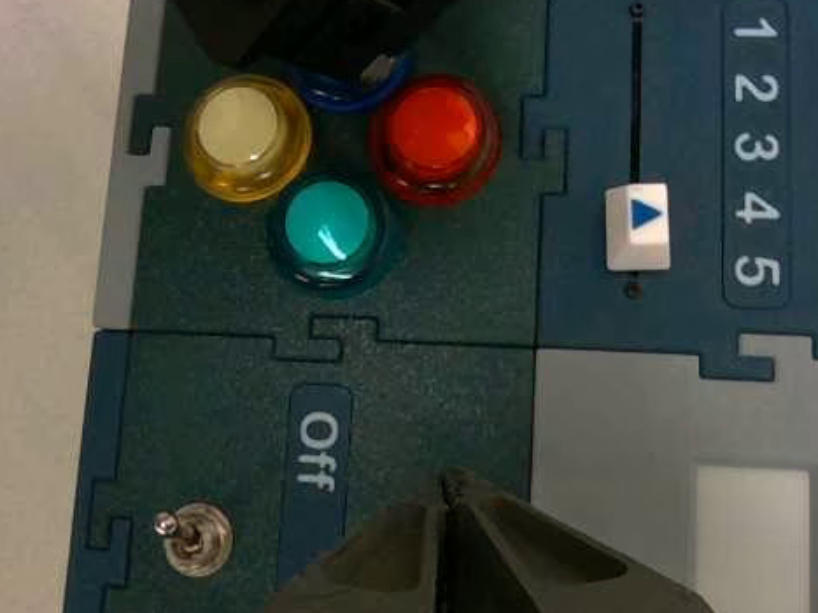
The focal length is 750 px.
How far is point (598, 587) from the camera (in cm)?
8.6
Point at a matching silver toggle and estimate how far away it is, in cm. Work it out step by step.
Position in the image: (191, 542)
Edges: (186, 504), (209, 576)
Size in pixels = √((209 - 186)² + (576 - 504)²) = 76 px
Real size ≈ 1.7 cm
Depth = focal length × real size / size in pixels = 750 × 1.7 / 76 = 16.8 cm
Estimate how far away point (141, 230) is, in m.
0.18
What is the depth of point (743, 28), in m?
0.17
